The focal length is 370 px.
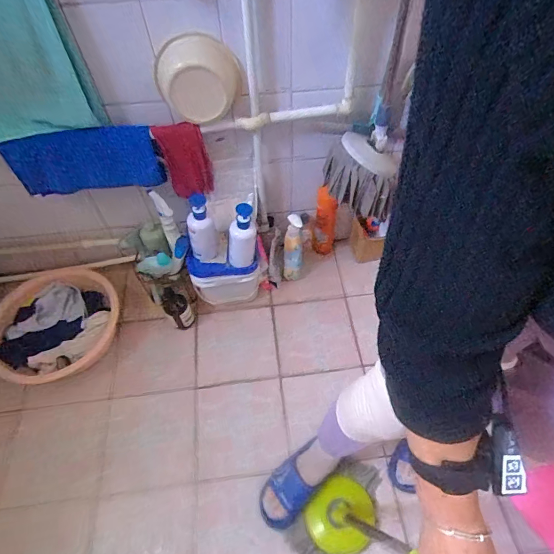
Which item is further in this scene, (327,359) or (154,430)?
(327,359)

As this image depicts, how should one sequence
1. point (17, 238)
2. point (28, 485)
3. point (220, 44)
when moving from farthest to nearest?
point (17, 238) > point (28, 485) > point (220, 44)

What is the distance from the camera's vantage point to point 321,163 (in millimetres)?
1100

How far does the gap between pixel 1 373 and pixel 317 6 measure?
1179 millimetres

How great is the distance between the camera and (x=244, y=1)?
760mm

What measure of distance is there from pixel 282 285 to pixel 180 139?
1.810ft

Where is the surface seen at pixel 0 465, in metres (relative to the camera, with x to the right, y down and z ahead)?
(-0.724, 0.496, 0.977)

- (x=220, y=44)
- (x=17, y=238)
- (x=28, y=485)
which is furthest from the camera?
(x=17, y=238)

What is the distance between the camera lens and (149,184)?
3.431 feet

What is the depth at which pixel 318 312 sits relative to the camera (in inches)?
47.80

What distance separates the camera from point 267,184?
3.691 feet

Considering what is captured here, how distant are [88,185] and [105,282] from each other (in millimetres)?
331

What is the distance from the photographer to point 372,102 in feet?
3.120

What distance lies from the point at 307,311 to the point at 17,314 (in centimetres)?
87.3

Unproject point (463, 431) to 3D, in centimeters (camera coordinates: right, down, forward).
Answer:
(17.3, 14.3, 33.4)

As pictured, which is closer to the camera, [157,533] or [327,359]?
[157,533]

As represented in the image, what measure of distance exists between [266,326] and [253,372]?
6.19 inches

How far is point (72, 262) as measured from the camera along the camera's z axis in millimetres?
1305

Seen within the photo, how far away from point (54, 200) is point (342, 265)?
36.63 inches

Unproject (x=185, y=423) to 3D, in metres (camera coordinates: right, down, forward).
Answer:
(-0.249, 0.403, 1.014)

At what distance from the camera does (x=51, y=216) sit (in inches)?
45.80

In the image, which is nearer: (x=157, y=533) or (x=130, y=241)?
(x=157, y=533)

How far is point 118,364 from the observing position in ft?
3.773
